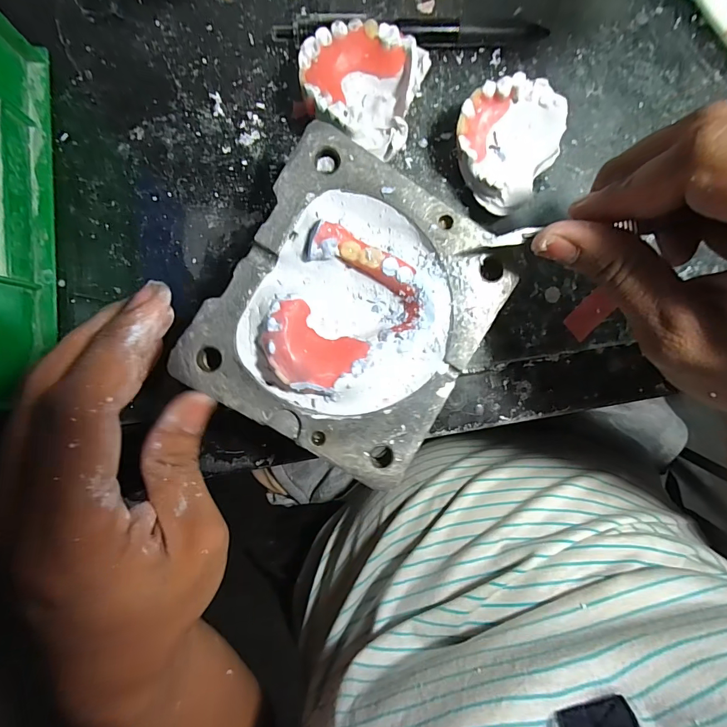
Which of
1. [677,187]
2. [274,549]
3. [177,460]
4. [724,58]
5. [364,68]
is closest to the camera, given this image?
[677,187]

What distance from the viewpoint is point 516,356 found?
0.230 meters

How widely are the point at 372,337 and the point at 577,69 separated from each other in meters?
0.197

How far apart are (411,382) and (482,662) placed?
0.511ft

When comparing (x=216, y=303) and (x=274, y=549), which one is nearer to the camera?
(x=216, y=303)

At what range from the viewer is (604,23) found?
222 millimetres

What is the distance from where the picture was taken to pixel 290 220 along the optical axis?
17.2 cm

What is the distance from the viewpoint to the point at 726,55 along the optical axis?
0.752 ft

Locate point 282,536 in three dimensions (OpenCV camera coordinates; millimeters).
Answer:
(-88, 188, 430)

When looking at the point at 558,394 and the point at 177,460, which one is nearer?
the point at 177,460

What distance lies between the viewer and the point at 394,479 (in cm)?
18.3

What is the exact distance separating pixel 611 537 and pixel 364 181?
0.255m

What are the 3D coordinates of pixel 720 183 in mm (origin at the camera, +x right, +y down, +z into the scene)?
(105, -53, 116)

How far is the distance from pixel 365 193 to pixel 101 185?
0.137 meters

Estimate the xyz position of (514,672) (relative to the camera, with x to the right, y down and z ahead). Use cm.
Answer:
(7.4, 15.3, 19.5)

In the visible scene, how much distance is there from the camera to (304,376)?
0.568ft

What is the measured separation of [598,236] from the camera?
15.0 centimetres

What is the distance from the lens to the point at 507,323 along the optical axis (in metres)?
0.227

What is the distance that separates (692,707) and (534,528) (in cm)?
10.4

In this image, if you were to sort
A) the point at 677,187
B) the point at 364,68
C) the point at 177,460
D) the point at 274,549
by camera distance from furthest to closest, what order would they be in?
the point at 274,549
the point at 364,68
the point at 177,460
the point at 677,187

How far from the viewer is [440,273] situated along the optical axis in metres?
0.181

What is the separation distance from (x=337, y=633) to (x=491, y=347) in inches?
8.95

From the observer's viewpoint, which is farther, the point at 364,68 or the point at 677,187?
the point at 364,68
